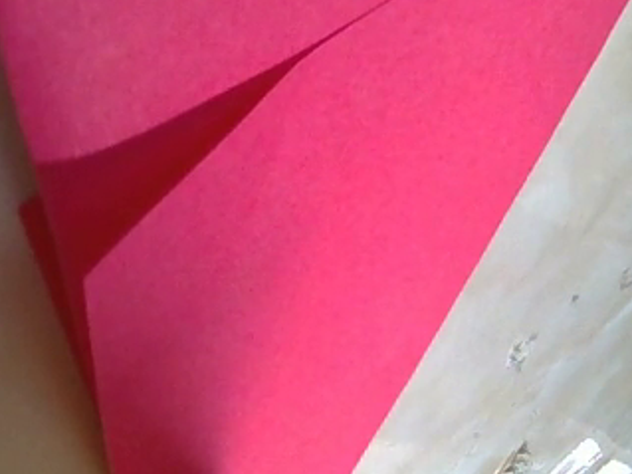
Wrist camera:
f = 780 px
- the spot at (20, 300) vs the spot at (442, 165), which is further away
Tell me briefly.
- The farther one is the spot at (442, 165).
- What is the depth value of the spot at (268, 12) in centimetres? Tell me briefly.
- Roughly 6.4 centimeters.
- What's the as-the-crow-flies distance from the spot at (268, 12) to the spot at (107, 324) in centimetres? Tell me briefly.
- approx 2.9 centimeters
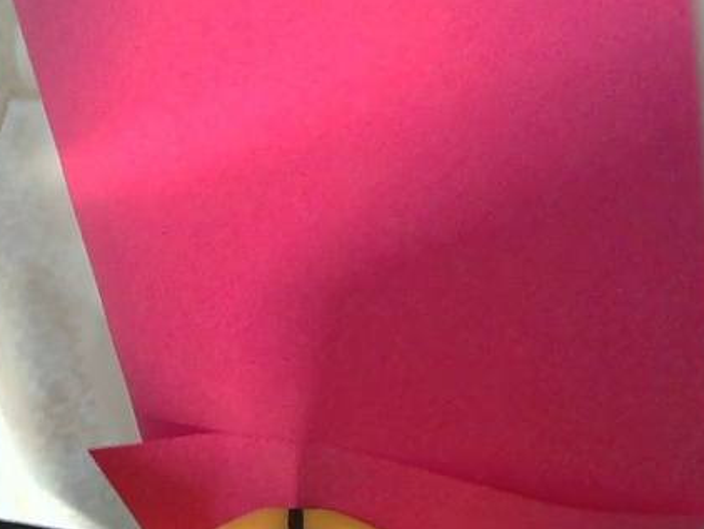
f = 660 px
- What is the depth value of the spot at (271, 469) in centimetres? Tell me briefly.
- Roughly 9.4 centimeters.
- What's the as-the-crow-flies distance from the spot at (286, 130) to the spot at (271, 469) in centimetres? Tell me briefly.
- approx 4.9 centimeters
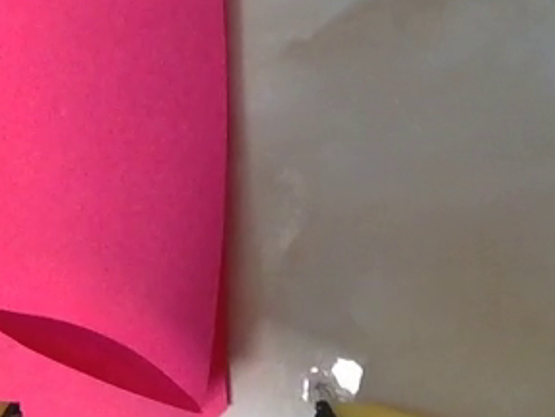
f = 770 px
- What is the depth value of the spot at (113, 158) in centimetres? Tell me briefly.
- Roughly 11.1 centimeters.
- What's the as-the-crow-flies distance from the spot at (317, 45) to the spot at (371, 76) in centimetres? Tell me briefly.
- approx 0.8 centimeters
